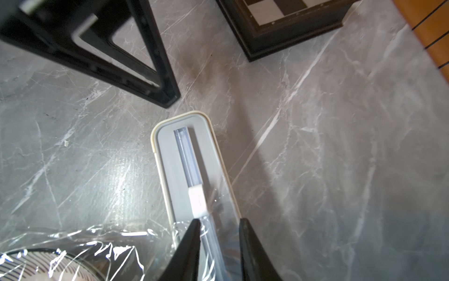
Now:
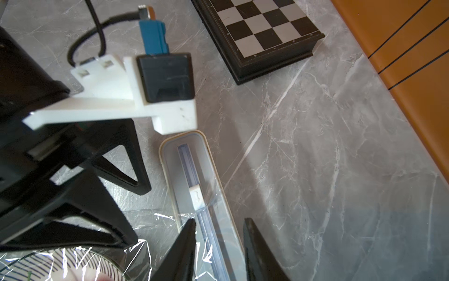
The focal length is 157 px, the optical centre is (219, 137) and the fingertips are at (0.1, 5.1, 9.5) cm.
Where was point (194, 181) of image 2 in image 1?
[194, 180]
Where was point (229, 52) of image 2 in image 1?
[241, 20]
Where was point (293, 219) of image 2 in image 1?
[317, 225]
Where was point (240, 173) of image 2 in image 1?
[252, 166]
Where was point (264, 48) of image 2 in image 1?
[284, 14]
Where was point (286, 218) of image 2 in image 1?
[308, 222]
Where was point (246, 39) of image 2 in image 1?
[262, 4]
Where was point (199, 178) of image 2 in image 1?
[201, 176]
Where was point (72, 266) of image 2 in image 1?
[47, 270]
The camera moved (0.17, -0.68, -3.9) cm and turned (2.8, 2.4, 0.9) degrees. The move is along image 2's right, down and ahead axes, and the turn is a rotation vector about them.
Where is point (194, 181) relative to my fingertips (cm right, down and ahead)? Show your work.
In image 1: (194, 180)
Lens distortion: small
With the camera's turn undone = (194, 180) rotated by (-2.8, -2.4, -0.9) degrees = (188, 189)
Shift in y = 189 − 181 = 8 px, too small to triangulate
Depth by eye ≈ 15.7 cm
Right of the camera ≈ -2.6 cm
Down from the camera ≈ 4.2 cm
Offset = (right, down, depth) − fingertips = (-2.6, 4.2, 15.7) − (0.1, 5.1, 9.5) = (-2.7, -0.9, 6.2) cm
Is that point where the fingertips would close? no
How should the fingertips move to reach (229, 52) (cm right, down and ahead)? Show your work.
In image 1: (241, 20)
Lens distortion: small
With the camera's turn undone = (241, 20) rotated by (-2.8, -2.4, -0.9) degrees = (232, 32)
Shift in y = 32 − 52 = -20 px
Pixels from centre = 32 − 137 = -105 px
Depth = (focal length × move down − pixels from centre × move ahead) ÷ shift = (157 × (-0.68) − (-105) × (-3.9)) ÷ (-20) = (-106.76 − 409.5) ÷ (-20) = -516.26 ÷ (-20) = 25.8 cm
Right of the camera ≈ 1.6 cm
Down from the camera ≈ -12.9 cm
Offset = (right, down, depth) − fingertips = (1.6, -12.9, 25.8) − (0.1, 5.1, 9.5) = (1.5, -18.0, 16.3) cm
Is that point where the fingertips would close? no
